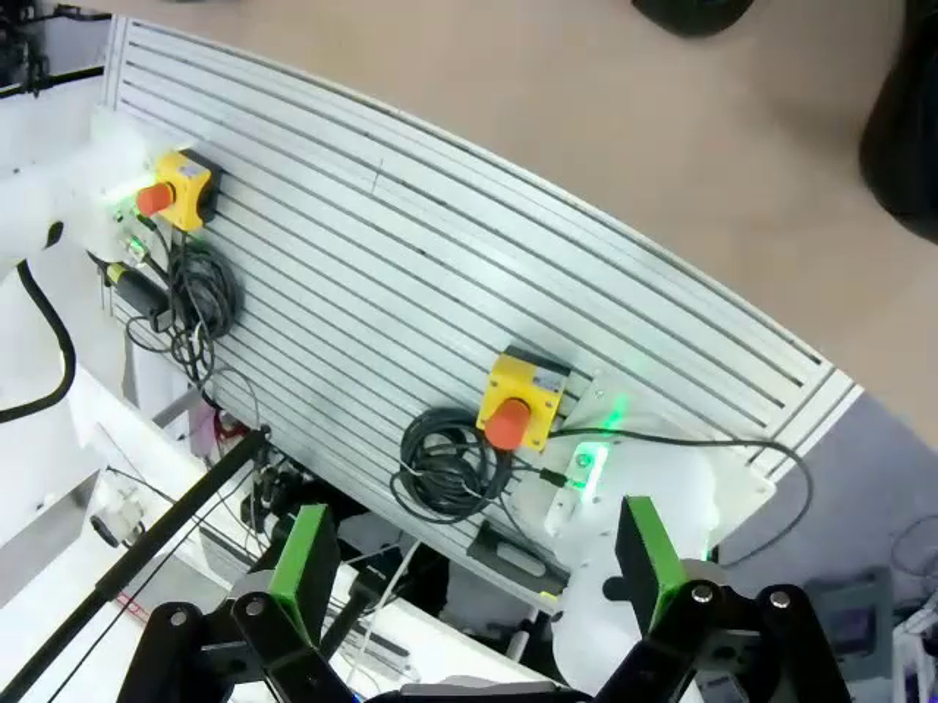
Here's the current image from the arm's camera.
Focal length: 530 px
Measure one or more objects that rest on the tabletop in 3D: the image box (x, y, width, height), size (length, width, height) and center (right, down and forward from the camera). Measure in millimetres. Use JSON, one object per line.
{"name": "yellow emergency stop box", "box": [476, 346, 96, 105], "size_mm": [72, 72, 60], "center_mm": [57, 40, 534]}
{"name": "yellow emergency stop box", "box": [155, 151, 66, 80], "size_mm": [78, 72, 53], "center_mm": [-342, -197, 560]}

